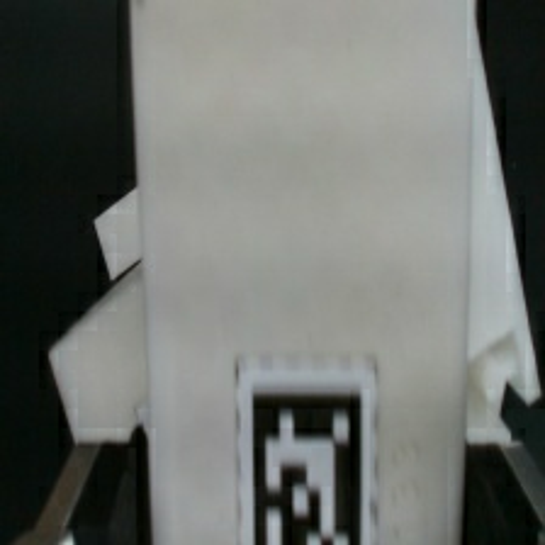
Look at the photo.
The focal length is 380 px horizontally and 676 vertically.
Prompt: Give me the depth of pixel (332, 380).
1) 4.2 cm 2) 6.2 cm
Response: 2

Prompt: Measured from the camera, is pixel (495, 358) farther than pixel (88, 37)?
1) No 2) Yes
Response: 1

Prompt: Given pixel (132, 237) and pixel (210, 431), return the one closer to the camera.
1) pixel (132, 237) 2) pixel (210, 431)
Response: 2

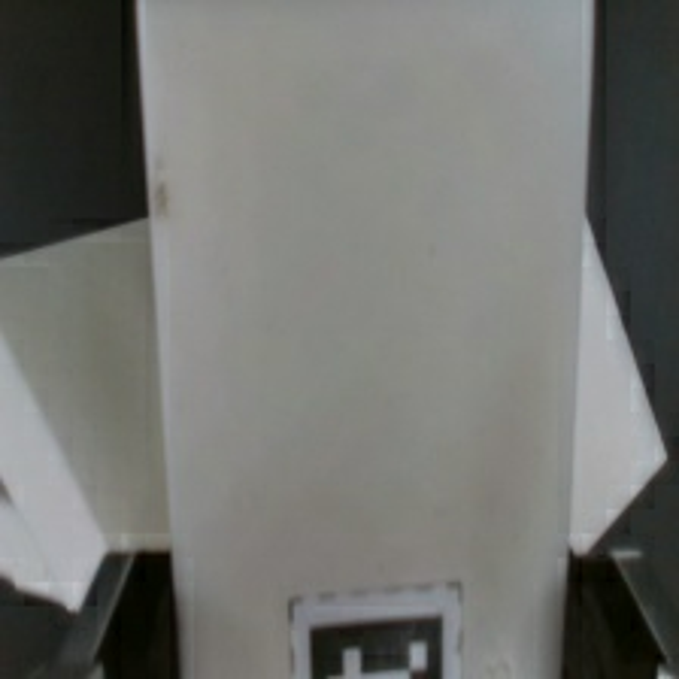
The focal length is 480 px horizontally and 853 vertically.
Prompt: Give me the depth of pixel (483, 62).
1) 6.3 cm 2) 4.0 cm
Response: 1

